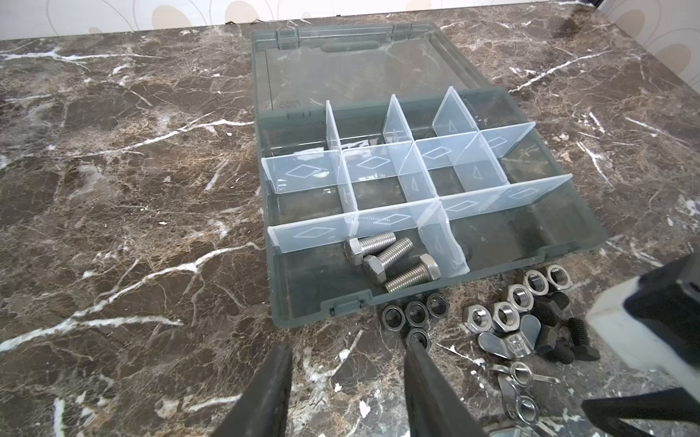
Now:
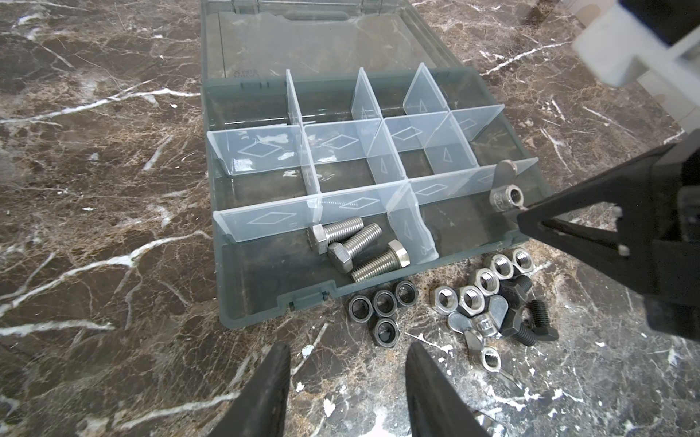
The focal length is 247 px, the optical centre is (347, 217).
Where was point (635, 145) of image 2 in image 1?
[689, 156]
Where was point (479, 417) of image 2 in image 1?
[514, 433]
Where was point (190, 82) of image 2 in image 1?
[242, 113]
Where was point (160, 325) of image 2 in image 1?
[219, 323]
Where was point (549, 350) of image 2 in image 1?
[590, 371]
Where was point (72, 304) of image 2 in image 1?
[151, 302]
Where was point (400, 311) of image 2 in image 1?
[431, 322]
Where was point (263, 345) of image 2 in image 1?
[305, 347]
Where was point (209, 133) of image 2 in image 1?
[263, 159]
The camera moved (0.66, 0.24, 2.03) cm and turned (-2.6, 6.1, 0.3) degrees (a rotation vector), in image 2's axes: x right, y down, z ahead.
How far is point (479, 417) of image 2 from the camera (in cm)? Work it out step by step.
Match in image 1: (514, 433)
Lens distortion: small, but non-square pixels can throw off triangulation
Depth by eye ≈ 19.6 cm
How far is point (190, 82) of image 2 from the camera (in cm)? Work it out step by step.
Match in image 1: (242, 113)
Lens distortion: small, but non-square pixels can throw off triangulation
Depth by eye ≈ 27.4 cm
